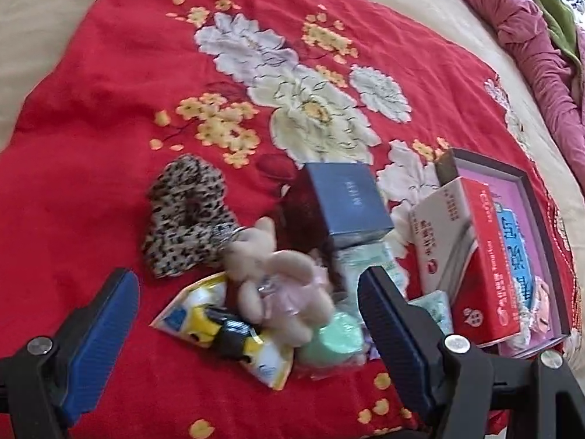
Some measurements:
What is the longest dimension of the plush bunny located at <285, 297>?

Based on the photo, the length of the plush bunny located at <285, 297> is estimated at 0.093 meters.

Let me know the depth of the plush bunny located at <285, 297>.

From the look of it, the plush bunny located at <285, 297> is 0.247 meters from the camera.

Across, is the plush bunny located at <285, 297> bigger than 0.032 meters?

Yes

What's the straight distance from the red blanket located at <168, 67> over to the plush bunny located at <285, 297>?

The distance of the red blanket located at <168, 67> from the plush bunny located at <285, 297> is about 0.293 meters.

